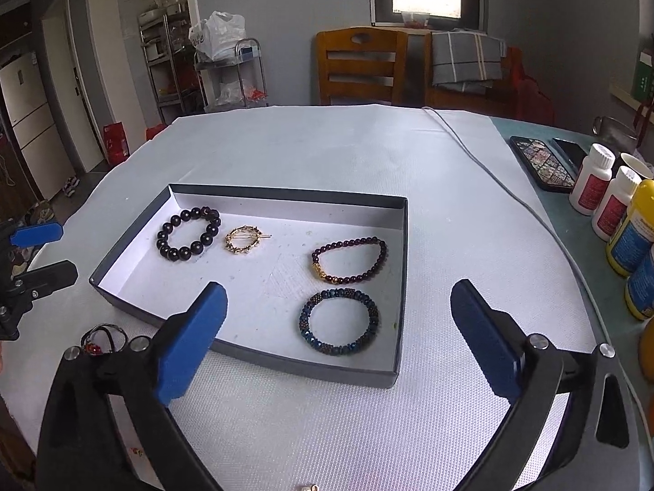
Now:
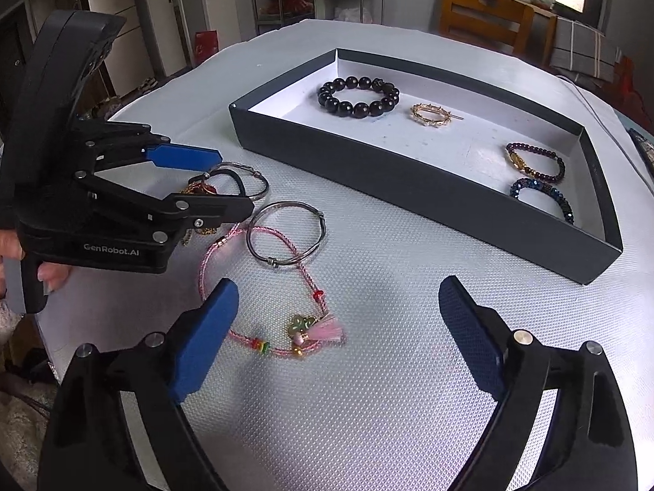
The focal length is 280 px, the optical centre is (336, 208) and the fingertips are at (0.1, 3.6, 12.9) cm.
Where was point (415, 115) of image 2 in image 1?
[228, 245]
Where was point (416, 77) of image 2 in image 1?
[234, 198]
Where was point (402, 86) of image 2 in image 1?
[225, 209]
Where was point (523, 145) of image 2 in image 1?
[334, 244]
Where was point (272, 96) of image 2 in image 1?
[121, 256]
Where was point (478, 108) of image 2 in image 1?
[293, 211]
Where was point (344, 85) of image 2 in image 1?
[180, 220]
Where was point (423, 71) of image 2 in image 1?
[237, 191]
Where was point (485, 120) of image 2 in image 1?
[303, 221]
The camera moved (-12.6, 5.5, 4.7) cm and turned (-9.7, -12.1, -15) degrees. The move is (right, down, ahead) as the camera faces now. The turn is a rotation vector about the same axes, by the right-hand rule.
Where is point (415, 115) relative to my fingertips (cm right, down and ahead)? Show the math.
Same point in image 1: (228, 245)
Lens distortion: too large to triangulate
Depth by eye: about 24.1 cm
Right of the camera: about 7.3 cm
Down from the camera: about -8.6 cm
From the fingertips = (right, down, depth) - fingertips = (7.3, -8.6, 24.1) - (0.1, 3.6, 12.9) = (7.2, -12.2, 11.2) cm
Is that point where the fingertips would close? no
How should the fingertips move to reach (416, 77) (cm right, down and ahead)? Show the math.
Same point in image 1: (234, 198)
Lens distortion: too large to triangulate
Depth by eye: about 26.6 cm
Right of the camera: about 8.6 cm
Down from the camera: about -14.0 cm
From the fingertips = (right, down, depth) - fingertips = (8.6, -14.0, 26.6) - (0.1, 3.6, 12.9) = (8.5, -17.6, 13.7) cm
Is that point where the fingertips would close? no
